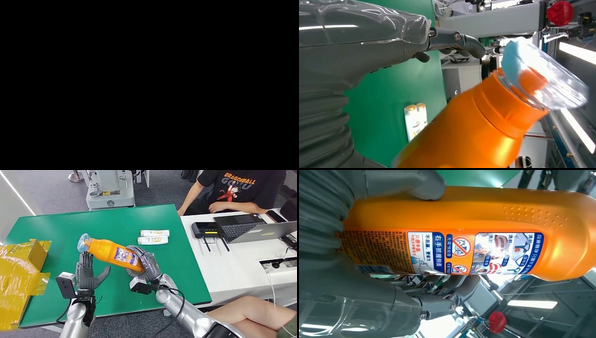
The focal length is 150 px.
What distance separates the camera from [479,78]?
1.858 m
